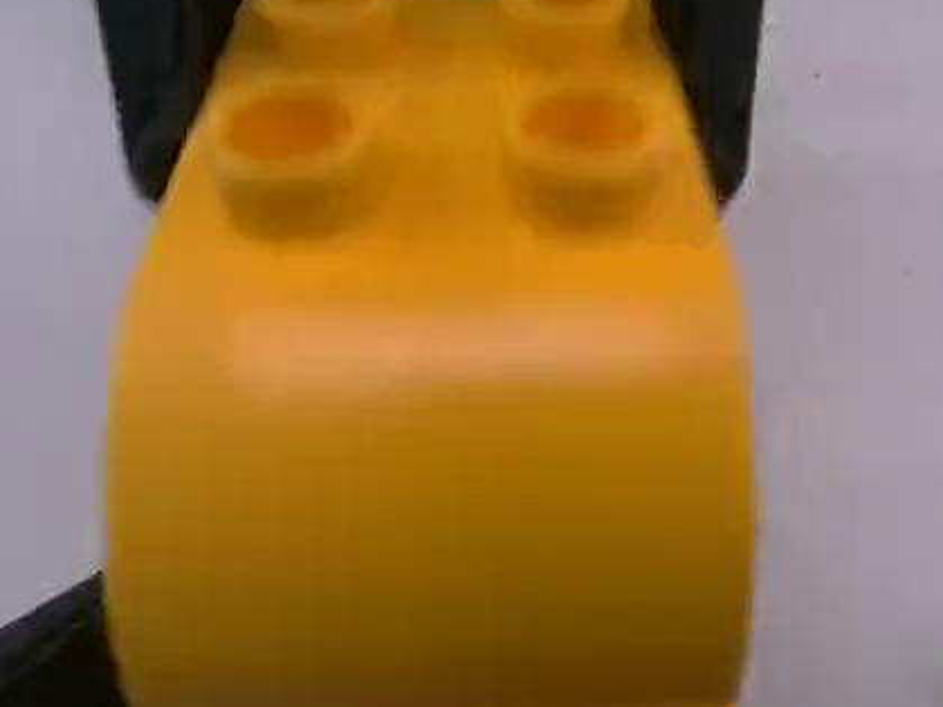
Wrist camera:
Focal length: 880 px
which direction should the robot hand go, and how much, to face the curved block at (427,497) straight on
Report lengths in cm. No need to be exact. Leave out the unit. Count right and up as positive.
[-1, 4]
